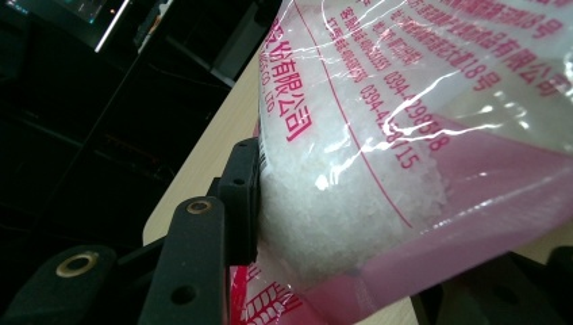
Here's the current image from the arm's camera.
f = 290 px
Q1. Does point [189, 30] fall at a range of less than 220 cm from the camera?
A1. yep

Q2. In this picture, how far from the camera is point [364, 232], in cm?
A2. Roughly 6.4 cm from the viewpoint.

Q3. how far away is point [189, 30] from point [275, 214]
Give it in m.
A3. The distance is about 1.867 m.

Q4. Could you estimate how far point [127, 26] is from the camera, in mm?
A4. 1439 mm.

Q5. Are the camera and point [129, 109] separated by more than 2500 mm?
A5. nope

